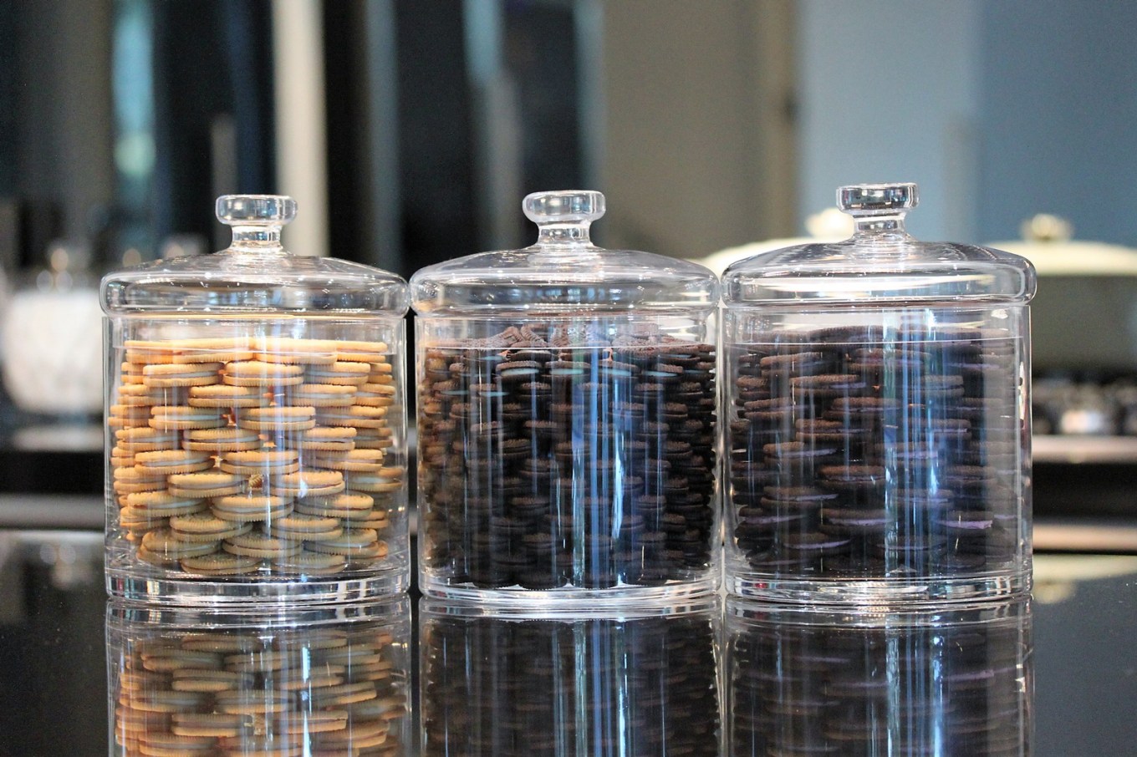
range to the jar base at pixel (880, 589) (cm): 113.3
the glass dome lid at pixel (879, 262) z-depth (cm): 114.9
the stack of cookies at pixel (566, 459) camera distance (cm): 112.5
